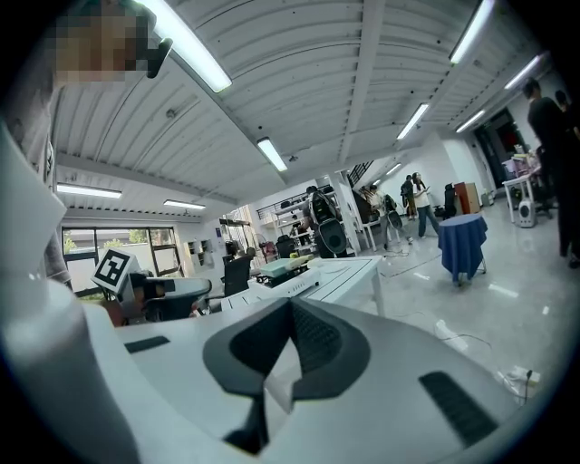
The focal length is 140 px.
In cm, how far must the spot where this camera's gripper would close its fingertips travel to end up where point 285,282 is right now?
45.3

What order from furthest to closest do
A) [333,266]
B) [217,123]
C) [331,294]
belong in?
[217,123] > [333,266] > [331,294]

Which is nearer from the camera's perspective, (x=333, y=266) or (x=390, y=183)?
(x=333, y=266)

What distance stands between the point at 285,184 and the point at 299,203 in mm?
878

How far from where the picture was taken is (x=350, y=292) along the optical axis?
1.576 feet

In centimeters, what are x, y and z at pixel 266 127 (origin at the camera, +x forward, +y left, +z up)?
(197.6, 38.4, 174.8)

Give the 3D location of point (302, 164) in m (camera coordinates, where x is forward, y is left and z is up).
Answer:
(3.571, -0.348, 1.840)

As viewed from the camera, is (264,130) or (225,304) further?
(264,130)

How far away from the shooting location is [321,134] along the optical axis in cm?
250.5

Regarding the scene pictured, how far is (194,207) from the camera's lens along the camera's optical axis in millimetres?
3157

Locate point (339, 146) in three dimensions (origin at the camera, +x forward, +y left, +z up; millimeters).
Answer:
(3074, -1273, 2165)

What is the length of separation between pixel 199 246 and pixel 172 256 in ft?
3.512

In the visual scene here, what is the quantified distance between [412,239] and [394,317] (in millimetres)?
2691

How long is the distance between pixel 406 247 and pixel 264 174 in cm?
389.5

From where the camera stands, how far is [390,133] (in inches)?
104.53

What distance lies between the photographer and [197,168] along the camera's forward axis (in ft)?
7.634

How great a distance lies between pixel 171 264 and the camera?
12.085 feet

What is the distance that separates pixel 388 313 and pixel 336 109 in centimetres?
306.5

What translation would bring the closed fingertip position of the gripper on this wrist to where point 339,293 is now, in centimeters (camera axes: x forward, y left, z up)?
(36.2, -19.2, -18.0)

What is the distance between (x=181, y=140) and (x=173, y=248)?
3.851m

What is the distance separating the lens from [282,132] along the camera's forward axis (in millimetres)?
2205

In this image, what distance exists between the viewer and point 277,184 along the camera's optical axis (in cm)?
428.5

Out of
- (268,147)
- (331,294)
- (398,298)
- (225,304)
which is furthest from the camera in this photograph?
(268,147)

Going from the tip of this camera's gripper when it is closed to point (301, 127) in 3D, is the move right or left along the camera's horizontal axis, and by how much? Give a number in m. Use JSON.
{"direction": "right", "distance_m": 0.223}

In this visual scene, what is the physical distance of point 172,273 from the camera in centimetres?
364.4

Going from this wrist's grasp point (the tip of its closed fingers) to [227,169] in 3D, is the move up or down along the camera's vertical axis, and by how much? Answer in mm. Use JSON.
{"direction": "up", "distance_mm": 1436}

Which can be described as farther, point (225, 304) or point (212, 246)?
point (212, 246)
